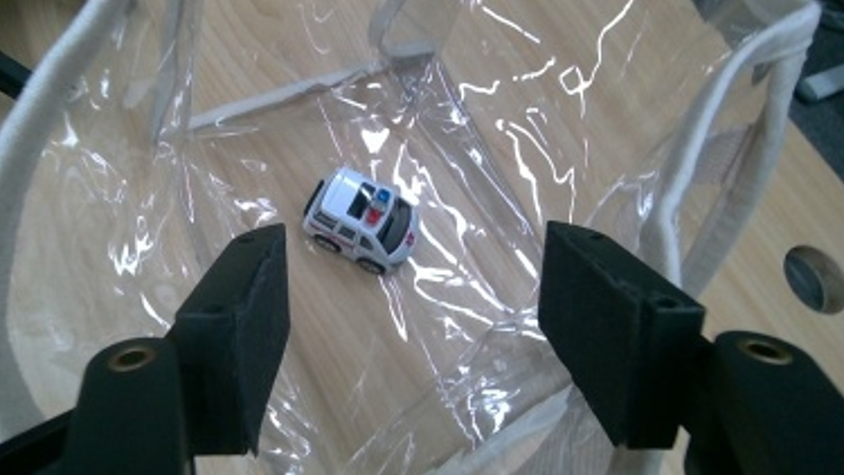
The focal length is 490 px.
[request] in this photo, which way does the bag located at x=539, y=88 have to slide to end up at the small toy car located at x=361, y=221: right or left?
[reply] left
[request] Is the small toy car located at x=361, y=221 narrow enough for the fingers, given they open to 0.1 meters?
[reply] yes
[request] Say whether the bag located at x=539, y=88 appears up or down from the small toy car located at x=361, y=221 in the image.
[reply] up
